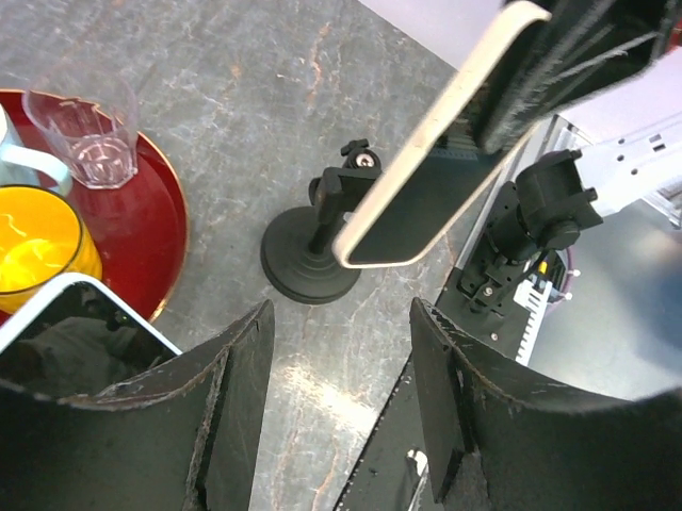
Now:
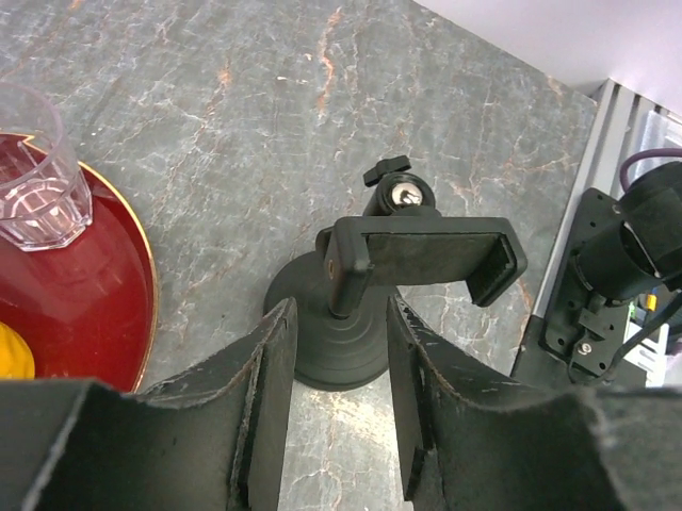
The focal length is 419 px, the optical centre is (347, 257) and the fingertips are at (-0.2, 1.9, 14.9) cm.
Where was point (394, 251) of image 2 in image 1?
[355, 190]
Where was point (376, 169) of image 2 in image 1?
[348, 146]
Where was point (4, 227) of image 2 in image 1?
[83, 167]
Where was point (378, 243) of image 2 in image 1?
[347, 182]
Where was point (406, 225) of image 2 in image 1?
[364, 173]
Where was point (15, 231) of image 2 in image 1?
[88, 171]
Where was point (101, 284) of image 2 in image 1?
[145, 217]
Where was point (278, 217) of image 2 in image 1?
[274, 181]
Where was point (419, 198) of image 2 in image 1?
[372, 163]
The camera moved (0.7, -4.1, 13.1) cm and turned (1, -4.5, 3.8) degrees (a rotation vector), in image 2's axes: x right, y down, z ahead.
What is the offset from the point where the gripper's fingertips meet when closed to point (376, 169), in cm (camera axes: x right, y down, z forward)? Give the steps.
Match in image 1: (348, 146)
Lens distortion: small, but there's too little parallax to triangulate reliably
Estimated depth ~ 19.9 cm
Right of the camera = (x - centre x) * depth / focal length = (376 - 347) * 19.9 / 419 = 1.4 cm
Down from the camera = (y - centre y) * depth / focal length = (169 - 257) * 19.9 / 419 = -4.2 cm
Offset = (right, down, depth) - fingertips = (1.4, -4.2, 19.9) - (-0.2, 1.9, 14.9) = (1.6, -6.1, 5.0) cm
Between the fingers? no
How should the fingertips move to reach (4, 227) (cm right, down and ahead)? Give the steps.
Match in image 1: (83, 167)
Lens distortion: small
Without the rotation = (83, 167) rotated by (-1, 4.5, -3.8) degrees = (123, 194)
Shift in x = 123 - 4 = 119 px
Pixels from centre = 123 - 347 = -224 px
Depth = (focal length * move right - pixels from centre * move ahead) / shift = (419 * 0.7 - (-224) * 13.1) / 119 = (293.3 - (-2934.4)) / 119 = 3227.7 / 119 = 27.1 cm
Right of the camera ~ -22.5 cm
Down from the camera ~ -2.0 cm
Offset = (right, down, depth) - fingertips = (-22.5, -2.0, 27.1) - (-0.2, 1.9, 14.9) = (-22.3, -3.9, 12.2) cm
Between the fingers? no
